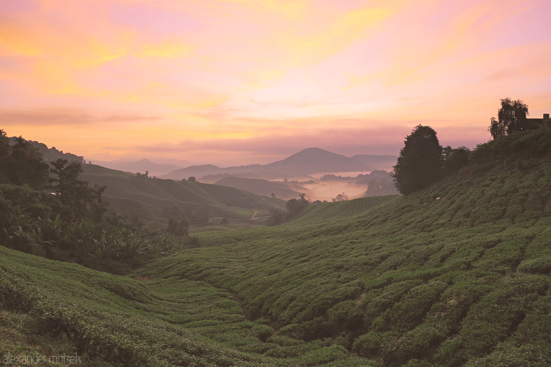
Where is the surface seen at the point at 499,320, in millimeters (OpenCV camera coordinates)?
(12171, 7474, 14609)

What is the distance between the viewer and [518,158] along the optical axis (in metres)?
39.0

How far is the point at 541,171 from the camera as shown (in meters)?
33.8

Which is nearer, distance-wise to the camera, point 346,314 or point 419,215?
point 346,314

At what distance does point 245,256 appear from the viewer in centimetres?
4991

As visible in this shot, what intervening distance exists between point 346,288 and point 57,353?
19798mm

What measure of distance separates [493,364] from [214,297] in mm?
25294

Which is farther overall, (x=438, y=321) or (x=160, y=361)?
(x=438, y=321)

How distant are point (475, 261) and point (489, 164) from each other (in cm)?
3014

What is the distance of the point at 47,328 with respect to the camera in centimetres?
1208

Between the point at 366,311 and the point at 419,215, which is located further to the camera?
the point at 419,215

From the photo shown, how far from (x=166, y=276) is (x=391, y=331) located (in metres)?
33.2

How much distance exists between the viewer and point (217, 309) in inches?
1059

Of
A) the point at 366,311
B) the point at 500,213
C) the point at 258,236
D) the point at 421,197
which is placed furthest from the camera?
the point at 258,236

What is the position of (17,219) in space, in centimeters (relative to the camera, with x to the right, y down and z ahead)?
(-2973, 417, 3092)

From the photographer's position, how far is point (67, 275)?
2472cm

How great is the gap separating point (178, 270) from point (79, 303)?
84.0 ft

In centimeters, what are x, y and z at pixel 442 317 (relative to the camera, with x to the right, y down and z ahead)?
(1022, 818, 1641)

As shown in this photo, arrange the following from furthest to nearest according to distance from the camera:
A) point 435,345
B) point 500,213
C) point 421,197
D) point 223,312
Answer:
point 421,197, point 500,213, point 223,312, point 435,345

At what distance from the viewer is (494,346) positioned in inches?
525

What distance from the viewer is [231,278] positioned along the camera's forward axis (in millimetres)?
36719

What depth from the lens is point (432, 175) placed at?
53125 mm

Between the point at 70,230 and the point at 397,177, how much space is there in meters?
59.6
